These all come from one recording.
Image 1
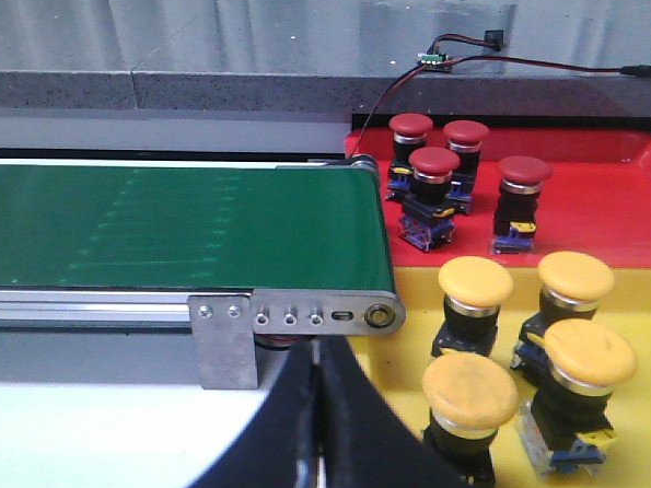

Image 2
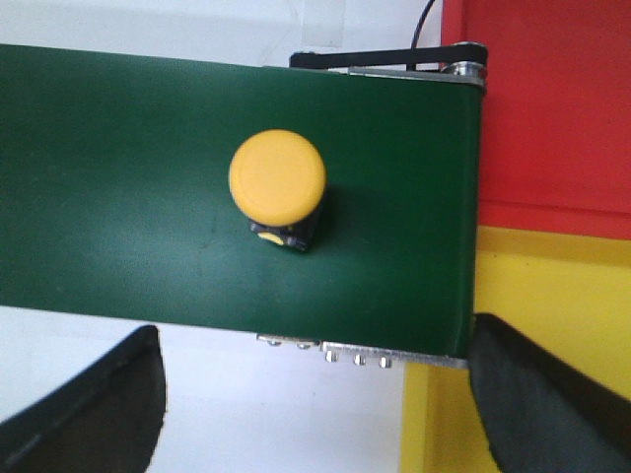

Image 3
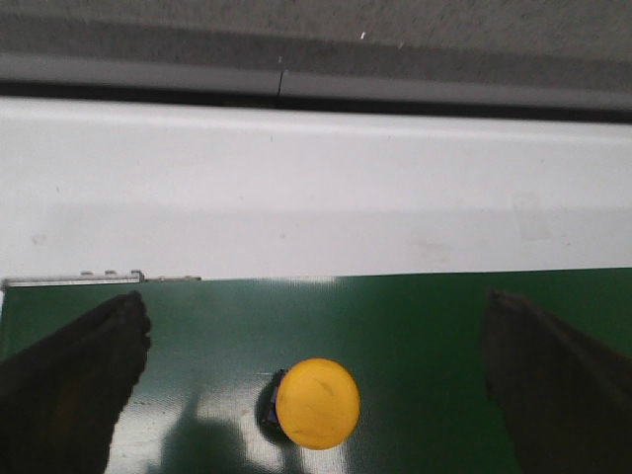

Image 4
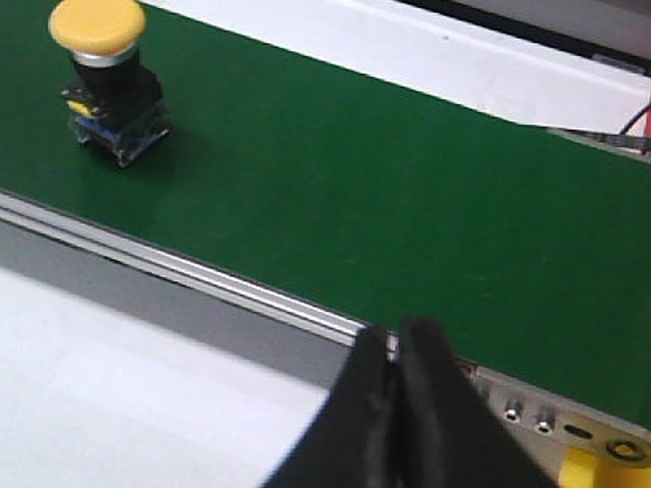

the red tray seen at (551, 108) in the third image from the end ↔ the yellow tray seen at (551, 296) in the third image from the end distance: 0.131 m.
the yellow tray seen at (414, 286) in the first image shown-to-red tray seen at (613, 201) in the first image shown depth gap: 0.137 m.
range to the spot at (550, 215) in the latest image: 0.378 m.
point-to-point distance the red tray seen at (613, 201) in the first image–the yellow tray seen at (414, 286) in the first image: 0.257 m.
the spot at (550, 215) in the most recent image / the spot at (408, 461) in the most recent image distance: 0.307 m.
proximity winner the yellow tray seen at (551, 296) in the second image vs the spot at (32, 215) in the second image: The spot at (32, 215) in the second image.
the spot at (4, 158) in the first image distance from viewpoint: 0.593 m.
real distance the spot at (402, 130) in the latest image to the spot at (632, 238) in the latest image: 0.127 m.
